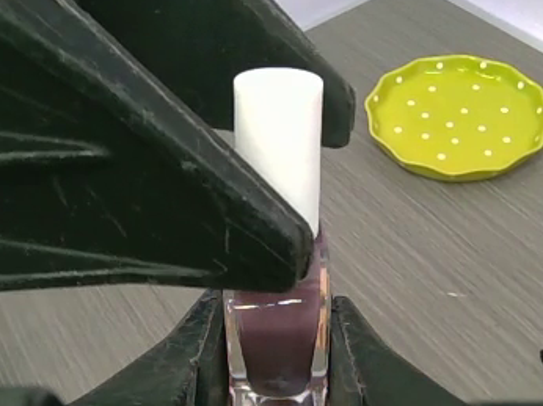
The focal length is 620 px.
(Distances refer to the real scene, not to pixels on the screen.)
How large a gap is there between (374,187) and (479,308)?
6.66 inches

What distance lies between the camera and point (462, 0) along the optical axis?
838 mm

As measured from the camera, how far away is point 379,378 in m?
0.089

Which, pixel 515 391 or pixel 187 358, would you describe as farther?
pixel 515 391

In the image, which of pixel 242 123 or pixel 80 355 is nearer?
pixel 242 123

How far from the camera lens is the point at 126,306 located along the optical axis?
57.0cm

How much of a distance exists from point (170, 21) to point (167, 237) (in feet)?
0.208

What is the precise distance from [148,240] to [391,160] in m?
0.570

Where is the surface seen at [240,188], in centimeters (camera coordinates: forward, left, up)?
(9.5, 0.5, 0.2)

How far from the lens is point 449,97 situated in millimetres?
692

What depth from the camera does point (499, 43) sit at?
0.762m

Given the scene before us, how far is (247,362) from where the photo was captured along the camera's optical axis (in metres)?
0.112

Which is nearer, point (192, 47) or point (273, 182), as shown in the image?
point (273, 182)

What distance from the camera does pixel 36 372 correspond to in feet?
1.759

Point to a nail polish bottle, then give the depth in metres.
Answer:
(276, 350), 0.110 metres

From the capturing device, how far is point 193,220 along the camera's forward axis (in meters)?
0.097

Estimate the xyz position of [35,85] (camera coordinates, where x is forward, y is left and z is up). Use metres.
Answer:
(0.087, 0.032, 0.016)
